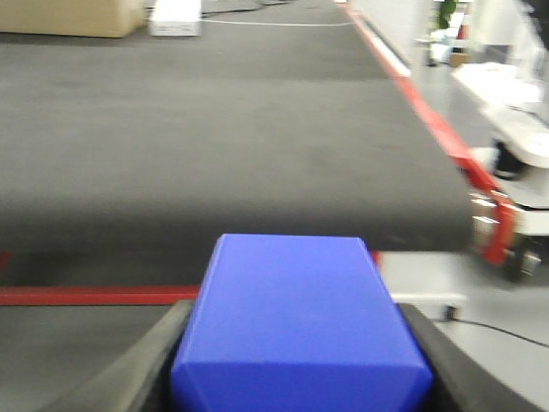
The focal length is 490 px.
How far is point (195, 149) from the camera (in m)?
0.745
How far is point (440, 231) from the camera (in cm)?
64.5
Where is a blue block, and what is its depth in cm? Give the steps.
Location: (301, 370)
Opposite edges: (178, 352), (419, 352)
Size in pixels = 419 − 178 = 241 px
True size ≈ 4.5 cm
Distance from the camera = focal length × true size ÷ size in pixels = 490 × 4.5 ÷ 241 = 9.1 cm
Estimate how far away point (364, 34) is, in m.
1.588
